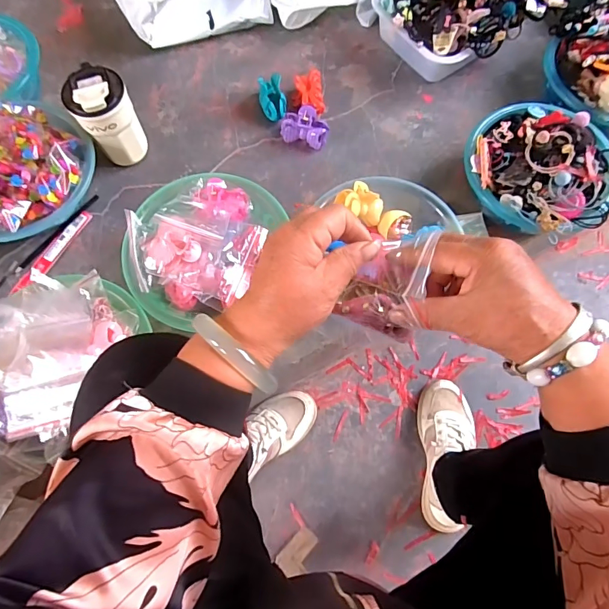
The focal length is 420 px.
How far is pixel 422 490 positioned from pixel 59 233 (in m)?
0.74

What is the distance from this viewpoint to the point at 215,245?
583 millimetres

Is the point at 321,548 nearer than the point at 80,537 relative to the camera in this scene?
No

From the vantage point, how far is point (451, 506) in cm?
61.5

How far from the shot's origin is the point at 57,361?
503 millimetres

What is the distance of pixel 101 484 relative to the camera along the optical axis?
0.810 ft

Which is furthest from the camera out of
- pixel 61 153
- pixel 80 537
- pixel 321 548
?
pixel 321 548

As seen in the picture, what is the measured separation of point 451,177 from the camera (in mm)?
714

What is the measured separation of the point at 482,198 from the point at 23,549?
0.66m

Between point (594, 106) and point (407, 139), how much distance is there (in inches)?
11.64

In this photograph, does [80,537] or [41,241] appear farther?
[41,241]

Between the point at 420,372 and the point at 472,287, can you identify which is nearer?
the point at 472,287

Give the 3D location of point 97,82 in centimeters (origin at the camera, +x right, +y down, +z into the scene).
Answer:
(-29.9, -32.0, 60.4)

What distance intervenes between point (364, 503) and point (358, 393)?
18.8 centimetres

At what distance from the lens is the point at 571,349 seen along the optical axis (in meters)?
0.25

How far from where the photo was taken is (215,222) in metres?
0.60

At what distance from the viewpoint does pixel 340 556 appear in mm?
708

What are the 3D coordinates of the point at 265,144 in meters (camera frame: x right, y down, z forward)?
(-0.068, -0.281, 0.734)

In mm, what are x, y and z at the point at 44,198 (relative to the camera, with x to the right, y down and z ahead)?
(-376, -154, 606)

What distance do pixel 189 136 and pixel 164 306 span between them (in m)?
0.33

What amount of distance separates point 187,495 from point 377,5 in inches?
33.13

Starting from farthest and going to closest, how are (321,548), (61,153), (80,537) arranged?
1. (321,548)
2. (61,153)
3. (80,537)

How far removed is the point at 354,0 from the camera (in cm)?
75.4
